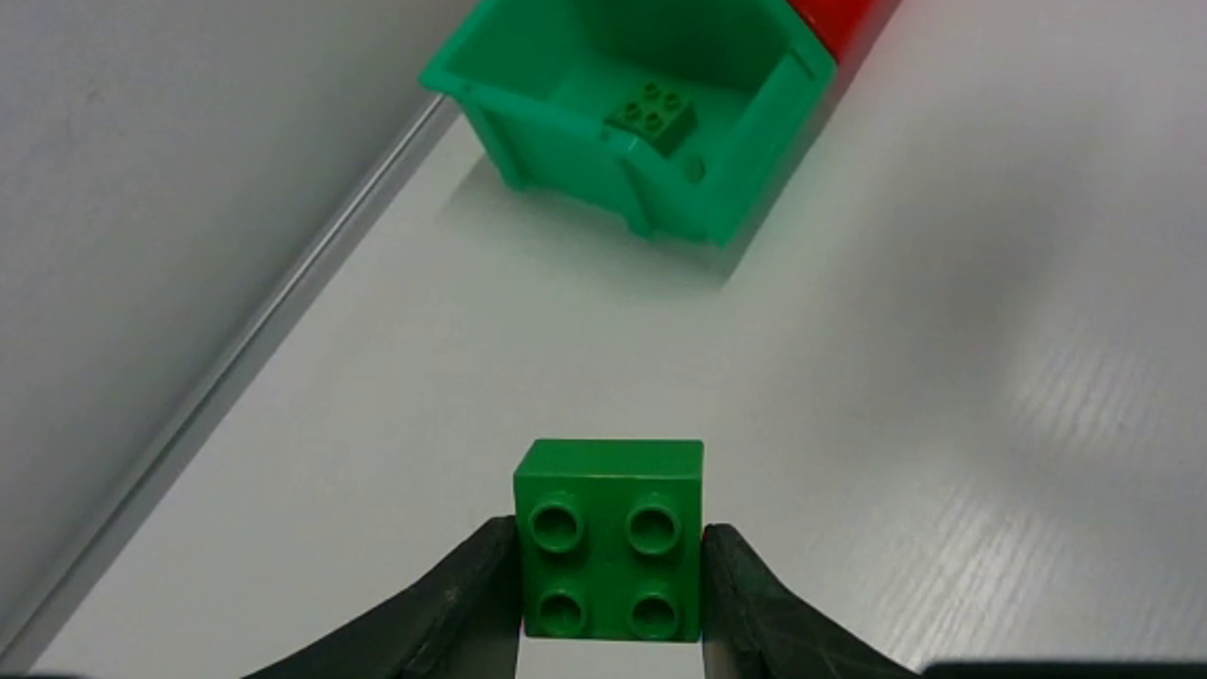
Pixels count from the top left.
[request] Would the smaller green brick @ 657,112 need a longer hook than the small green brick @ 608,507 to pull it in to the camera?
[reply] yes
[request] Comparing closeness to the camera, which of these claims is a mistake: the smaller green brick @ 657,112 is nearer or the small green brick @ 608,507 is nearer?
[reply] the smaller green brick is nearer
